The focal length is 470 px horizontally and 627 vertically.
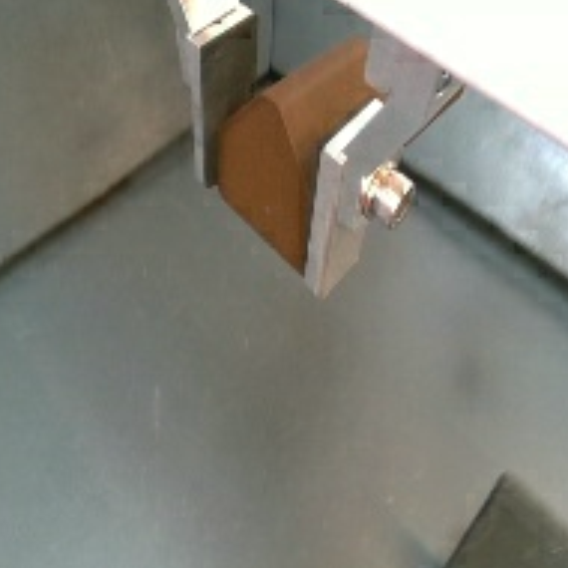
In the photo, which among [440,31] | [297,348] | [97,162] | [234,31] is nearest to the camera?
[440,31]

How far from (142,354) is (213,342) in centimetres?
3.3

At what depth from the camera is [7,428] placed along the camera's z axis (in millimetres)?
179

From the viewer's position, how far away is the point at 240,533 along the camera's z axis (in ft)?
0.563

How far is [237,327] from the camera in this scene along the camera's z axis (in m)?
0.219

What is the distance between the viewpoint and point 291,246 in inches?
5.53

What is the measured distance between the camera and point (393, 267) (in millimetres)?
250

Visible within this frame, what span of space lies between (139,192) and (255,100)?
0.458ft

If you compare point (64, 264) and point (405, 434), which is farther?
point (64, 264)

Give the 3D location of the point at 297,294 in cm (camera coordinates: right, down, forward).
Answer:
(0.6, 0.4, 23.3)

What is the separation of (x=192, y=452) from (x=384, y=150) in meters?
0.119

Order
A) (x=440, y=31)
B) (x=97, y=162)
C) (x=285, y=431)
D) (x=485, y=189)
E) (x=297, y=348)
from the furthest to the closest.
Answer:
(x=485, y=189)
(x=97, y=162)
(x=297, y=348)
(x=285, y=431)
(x=440, y=31)

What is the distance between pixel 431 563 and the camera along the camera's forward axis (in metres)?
0.176

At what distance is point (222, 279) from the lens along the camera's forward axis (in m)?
0.232

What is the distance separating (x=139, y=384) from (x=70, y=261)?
67 mm

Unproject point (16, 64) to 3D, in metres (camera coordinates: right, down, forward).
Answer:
(-0.128, -0.079, 0.215)

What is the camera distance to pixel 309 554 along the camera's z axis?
171 mm

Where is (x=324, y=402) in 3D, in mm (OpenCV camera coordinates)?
(17, 39, 205)

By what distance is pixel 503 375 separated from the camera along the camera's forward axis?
0.224 metres

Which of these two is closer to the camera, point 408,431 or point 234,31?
point 234,31

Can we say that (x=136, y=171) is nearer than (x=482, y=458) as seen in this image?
No

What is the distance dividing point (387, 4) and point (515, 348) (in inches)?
7.44

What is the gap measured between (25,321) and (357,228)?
6.27 inches
